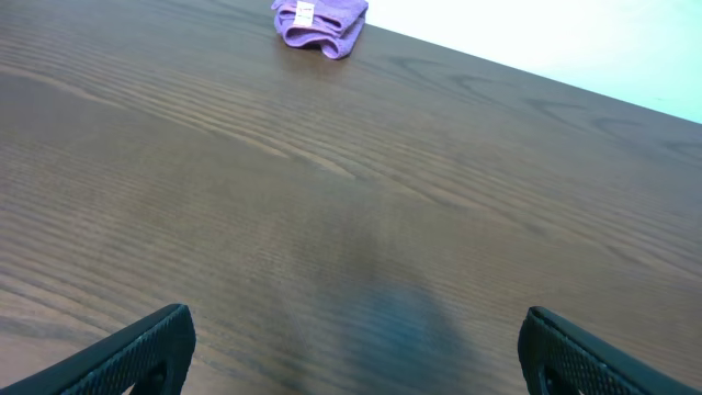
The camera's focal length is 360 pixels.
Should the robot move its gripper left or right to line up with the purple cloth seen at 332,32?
left
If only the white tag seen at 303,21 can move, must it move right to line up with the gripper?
yes
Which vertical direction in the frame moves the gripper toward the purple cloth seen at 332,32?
up
